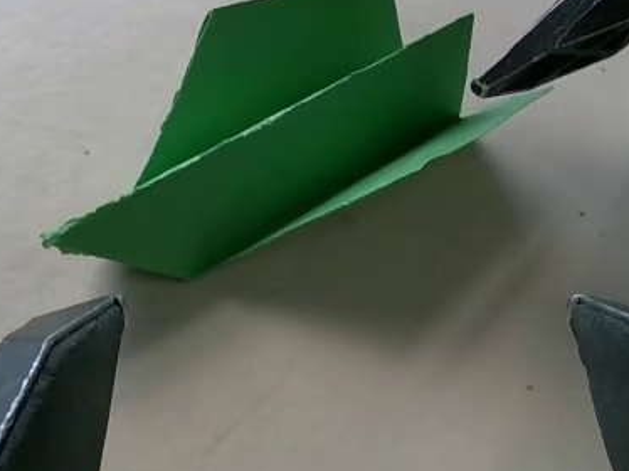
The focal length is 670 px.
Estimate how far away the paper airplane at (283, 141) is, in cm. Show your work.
True size ≈ 6.1 cm
Edges: (219, 6), (319, 216)
Size in pixels = √((319 − 219)² + (216 − 6)²) = 233 px
Distance from the camera = focal length × true size ÷ size in pixels = 670 × 6.1 ÷ 233 = 17.5 cm
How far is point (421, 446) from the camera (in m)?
0.155
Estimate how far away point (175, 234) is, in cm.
15.5
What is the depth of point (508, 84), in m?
0.170
